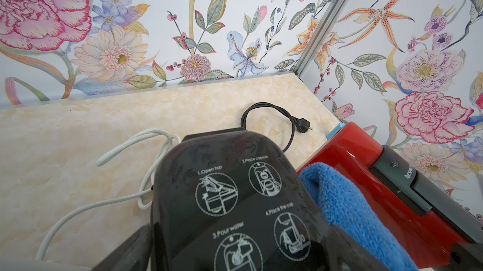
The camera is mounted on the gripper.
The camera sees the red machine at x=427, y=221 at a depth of 20.5 cm.
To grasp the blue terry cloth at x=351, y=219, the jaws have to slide right.
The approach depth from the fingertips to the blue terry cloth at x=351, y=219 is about 1.4 cm.
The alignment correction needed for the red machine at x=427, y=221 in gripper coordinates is 21.6 cm right and 8.8 cm down.
